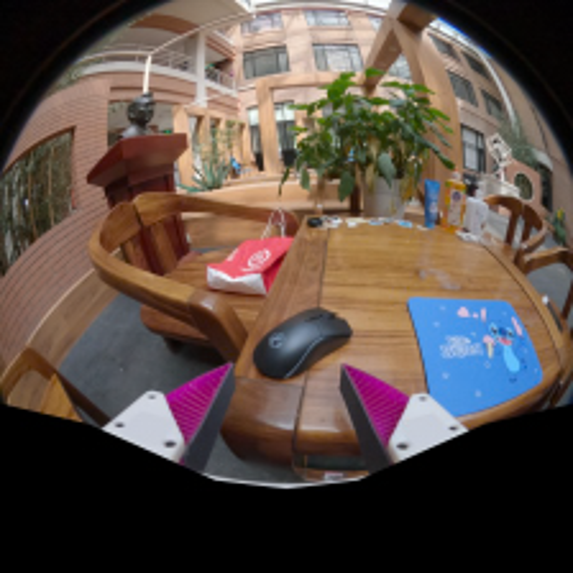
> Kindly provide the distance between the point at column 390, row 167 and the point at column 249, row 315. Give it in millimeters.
794 millimeters
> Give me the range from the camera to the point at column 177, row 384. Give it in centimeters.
78.8 centimeters
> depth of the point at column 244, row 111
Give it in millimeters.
5638 millimeters
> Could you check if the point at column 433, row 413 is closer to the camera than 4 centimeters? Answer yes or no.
no
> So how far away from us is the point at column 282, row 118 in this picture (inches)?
217.3 inches
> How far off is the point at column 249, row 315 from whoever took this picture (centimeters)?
57.4 centimeters
